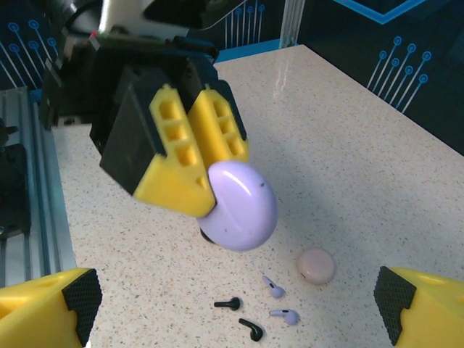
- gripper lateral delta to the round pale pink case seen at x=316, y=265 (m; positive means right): 0.108
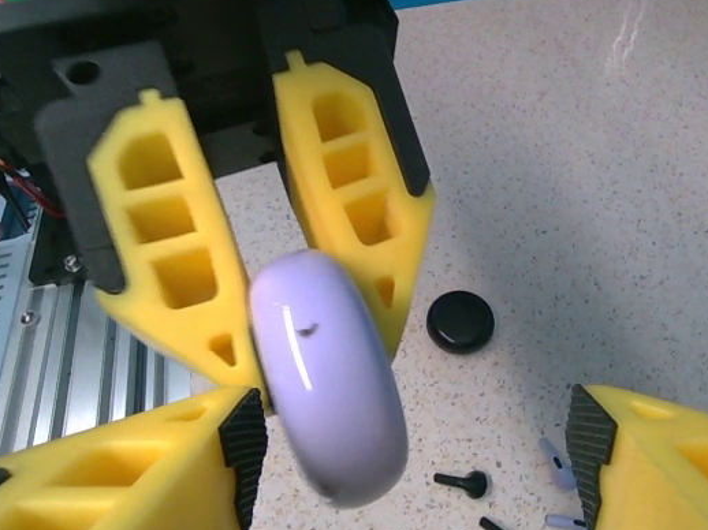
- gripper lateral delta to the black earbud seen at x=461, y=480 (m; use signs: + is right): 0.031
